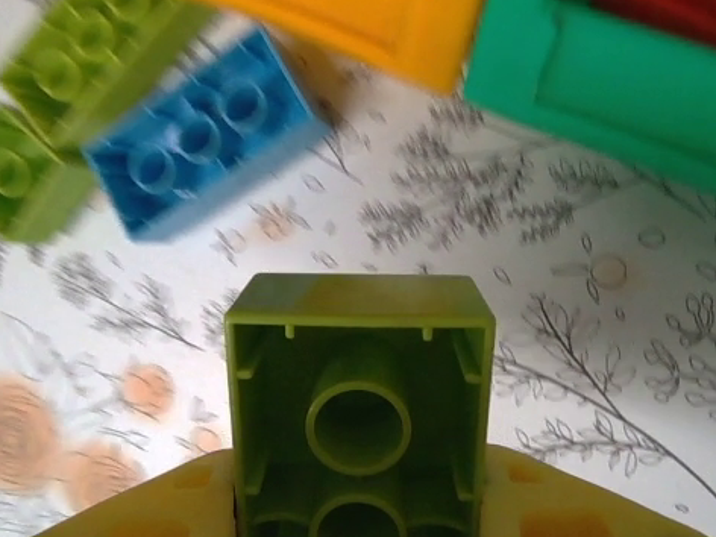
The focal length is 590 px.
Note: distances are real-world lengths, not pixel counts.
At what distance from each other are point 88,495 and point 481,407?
0.17m

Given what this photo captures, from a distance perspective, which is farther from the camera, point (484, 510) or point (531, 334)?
point (531, 334)

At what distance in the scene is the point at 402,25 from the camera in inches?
5.32

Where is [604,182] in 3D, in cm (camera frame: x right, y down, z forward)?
(6.6, -2.3, 15.9)

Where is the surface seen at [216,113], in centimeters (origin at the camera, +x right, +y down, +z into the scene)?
(-3.9, -4.3, 16.2)

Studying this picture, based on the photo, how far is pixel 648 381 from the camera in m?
0.16

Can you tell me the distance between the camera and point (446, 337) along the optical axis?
3.19 inches

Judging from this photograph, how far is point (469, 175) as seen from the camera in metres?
0.17

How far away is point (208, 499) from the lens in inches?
2.94

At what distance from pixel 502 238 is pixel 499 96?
4.5 cm

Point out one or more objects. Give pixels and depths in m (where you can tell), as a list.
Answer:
- held lime brick (360, 393)
- counter (648, 348): 0.158 m

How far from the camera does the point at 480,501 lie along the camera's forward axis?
7.5 centimetres

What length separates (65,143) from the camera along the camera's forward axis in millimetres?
175

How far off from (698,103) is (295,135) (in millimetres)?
94

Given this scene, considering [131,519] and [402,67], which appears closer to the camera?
[131,519]

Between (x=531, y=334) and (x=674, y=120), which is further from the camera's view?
(x=531, y=334)

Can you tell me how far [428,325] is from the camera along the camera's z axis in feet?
0.23

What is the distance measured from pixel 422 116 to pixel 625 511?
0.12m
